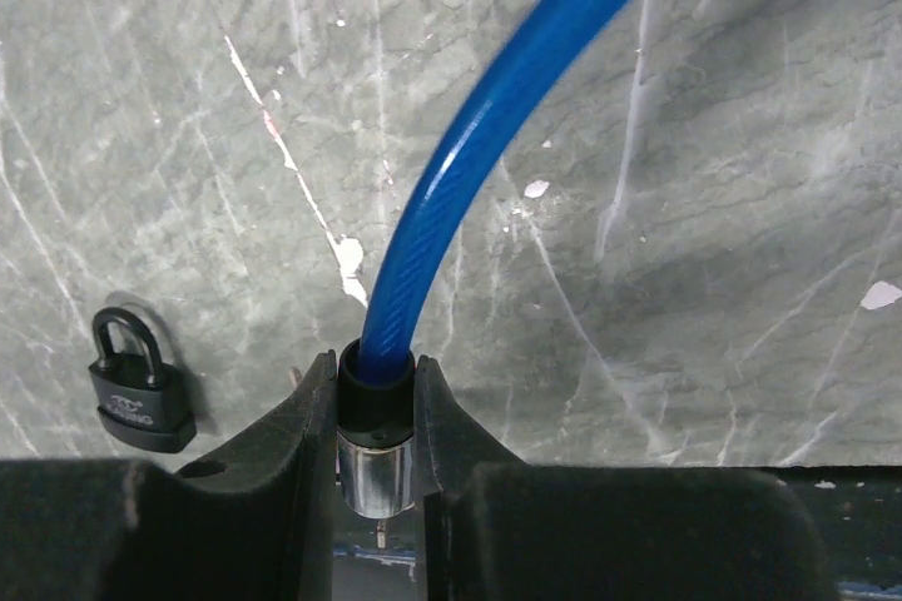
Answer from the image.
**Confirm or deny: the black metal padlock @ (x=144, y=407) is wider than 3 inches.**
No

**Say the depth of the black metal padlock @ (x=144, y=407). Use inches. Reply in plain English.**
The camera is 11.7 inches from the black metal padlock @ (x=144, y=407).

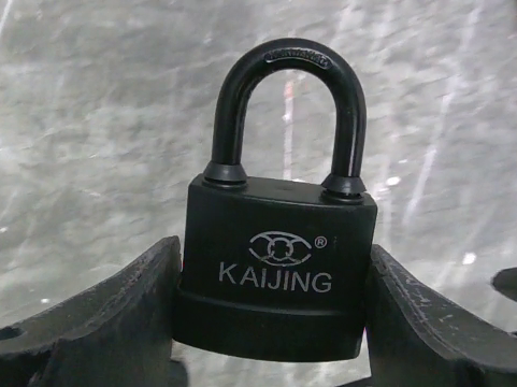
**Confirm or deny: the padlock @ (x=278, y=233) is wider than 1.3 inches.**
Yes

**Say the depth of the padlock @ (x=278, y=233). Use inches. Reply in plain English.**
The camera is 4.7 inches from the padlock @ (x=278, y=233).

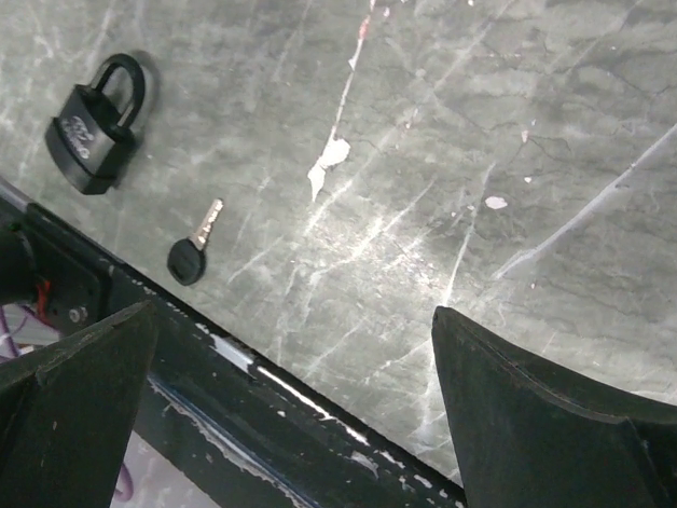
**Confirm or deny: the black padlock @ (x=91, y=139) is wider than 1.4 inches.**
Yes

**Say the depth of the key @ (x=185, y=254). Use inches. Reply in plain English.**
The camera is 11.5 inches from the key @ (x=185, y=254).

